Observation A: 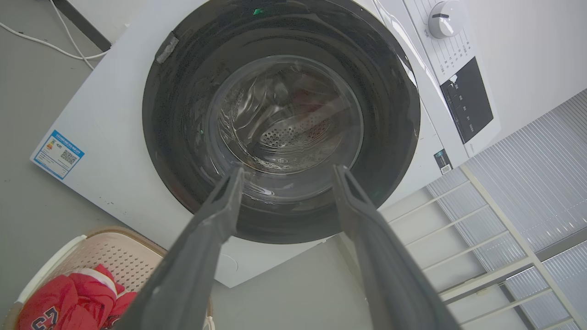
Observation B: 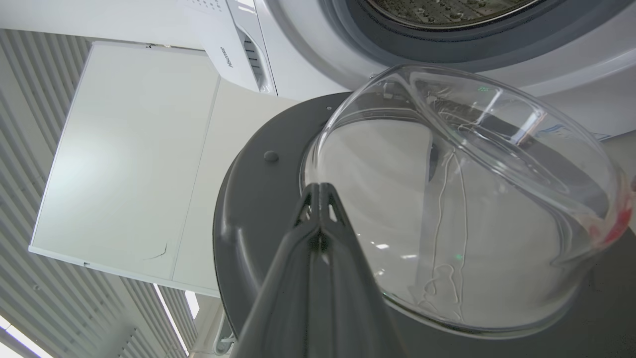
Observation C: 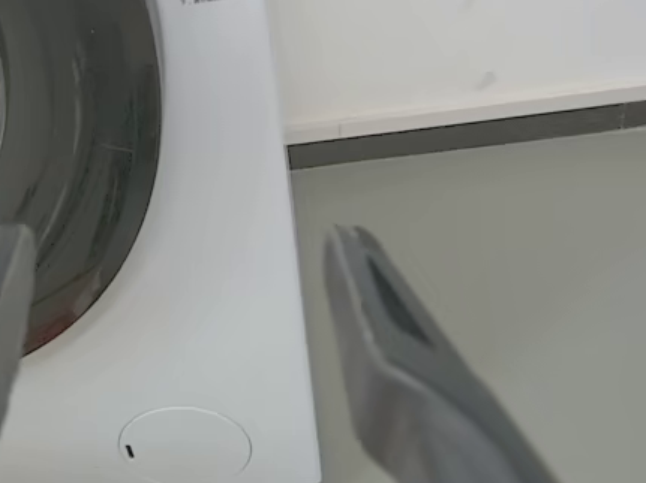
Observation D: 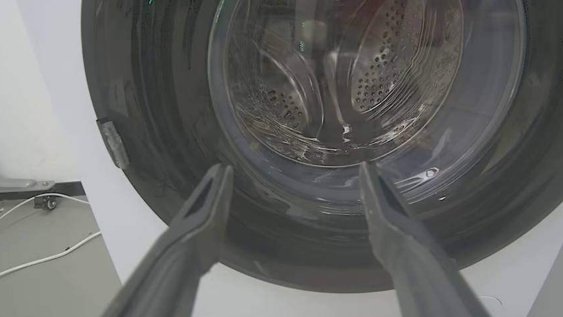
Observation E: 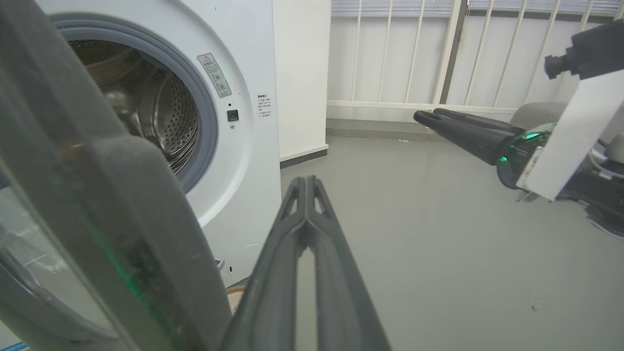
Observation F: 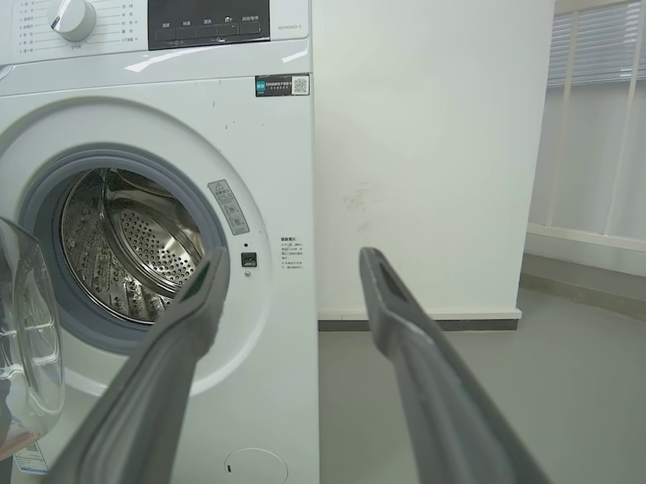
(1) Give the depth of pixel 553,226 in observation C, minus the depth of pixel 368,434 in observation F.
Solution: 24.1 centimeters.
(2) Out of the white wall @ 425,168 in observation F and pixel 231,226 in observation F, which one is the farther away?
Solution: The white wall @ 425,168 in observation F.
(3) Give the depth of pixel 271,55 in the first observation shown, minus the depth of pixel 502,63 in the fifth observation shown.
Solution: -119.5 centimeters.
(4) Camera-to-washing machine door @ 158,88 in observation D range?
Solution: 29.6 centimeters.
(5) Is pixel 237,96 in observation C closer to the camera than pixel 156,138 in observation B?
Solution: Yes.
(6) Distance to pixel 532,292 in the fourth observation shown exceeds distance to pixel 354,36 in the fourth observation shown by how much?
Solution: 13.4 centimeters.
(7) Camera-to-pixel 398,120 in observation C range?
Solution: 111.9 centimeters.
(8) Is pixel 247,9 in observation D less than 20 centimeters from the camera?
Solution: No.
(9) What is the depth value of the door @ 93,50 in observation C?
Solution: 37.0 centimeters.
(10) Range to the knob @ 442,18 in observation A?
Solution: 35.5 centimeters.
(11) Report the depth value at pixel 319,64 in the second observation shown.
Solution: 41.2 centimeters.
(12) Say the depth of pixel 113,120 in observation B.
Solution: 109.5 centimeters.
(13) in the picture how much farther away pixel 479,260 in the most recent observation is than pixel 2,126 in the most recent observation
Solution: 71.5 centimeters.
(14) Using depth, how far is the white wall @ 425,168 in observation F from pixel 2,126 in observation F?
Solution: 97.1 centimeters.
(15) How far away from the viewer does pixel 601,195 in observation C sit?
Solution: 105.2 centimeters.
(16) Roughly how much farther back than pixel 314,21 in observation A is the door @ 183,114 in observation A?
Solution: 6.9 centimeters.
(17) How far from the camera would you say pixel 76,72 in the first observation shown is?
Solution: 71.6 centimeters.
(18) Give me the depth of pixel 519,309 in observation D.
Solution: 49.8 centimeters.
